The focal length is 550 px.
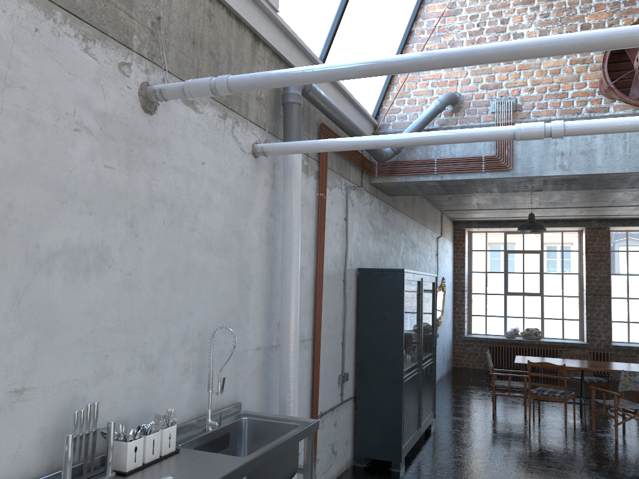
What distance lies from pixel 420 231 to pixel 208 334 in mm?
7461

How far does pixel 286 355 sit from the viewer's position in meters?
4.24

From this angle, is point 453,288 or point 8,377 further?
point 453,288

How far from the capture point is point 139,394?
9.83 ft

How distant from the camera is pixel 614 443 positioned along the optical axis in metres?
7.70

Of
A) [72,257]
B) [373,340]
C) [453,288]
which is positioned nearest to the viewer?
[72,257]

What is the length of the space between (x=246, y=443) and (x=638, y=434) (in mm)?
7018

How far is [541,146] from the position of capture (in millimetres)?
6502

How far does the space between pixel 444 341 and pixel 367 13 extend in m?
9.13

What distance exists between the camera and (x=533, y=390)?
8742 millimetres

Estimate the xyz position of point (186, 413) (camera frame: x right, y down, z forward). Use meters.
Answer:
(-0.82, 1.07, 3.41)

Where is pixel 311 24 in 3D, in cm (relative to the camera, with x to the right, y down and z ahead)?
(-8, -200, 515)

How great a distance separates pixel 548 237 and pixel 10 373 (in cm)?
1463

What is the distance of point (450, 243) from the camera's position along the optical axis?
1432 cm

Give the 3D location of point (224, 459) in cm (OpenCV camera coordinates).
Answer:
(-49, 115, 288)

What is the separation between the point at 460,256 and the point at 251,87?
1281 centimetres

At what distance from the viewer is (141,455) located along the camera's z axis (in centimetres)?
273

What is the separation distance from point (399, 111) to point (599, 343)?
9.51 m

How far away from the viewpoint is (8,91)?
2.25m

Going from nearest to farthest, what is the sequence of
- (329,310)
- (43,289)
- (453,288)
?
1. (43,289)
2. (329,310)
3. (453,288)

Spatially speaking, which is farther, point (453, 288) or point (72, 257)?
point (453, 288)

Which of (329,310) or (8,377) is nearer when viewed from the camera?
(8,377)

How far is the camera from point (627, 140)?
618cm
